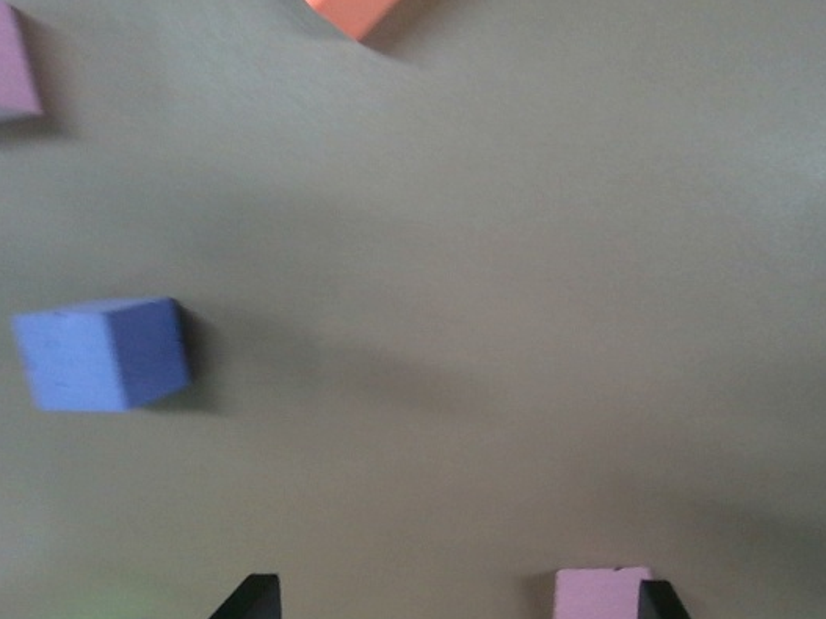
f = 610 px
If air were blown at the blue block at (105, 356) from the outside inward toward the photo's middle, which way would the blue block at (105, 356) be pushed, left or right?
Right.
Reading the photo right to left like a line of Arabic text, do you come to the light pink block at (596, 599) after or before the photo's centre?
Before.
In the camera's view, which way would the blue block at (105, 356) need to slide to line up with the orange block at (356, 24): right or left?
Right.
From the camera's viewpoint, on which side of the orange block at (356, 24) is the light pink block at (596, 599) located: right or left?
Right.
Rotate this image 180 degrees: would the orange block at (356, 24) then appear higher than the light pink block at (596, 599)?
No.
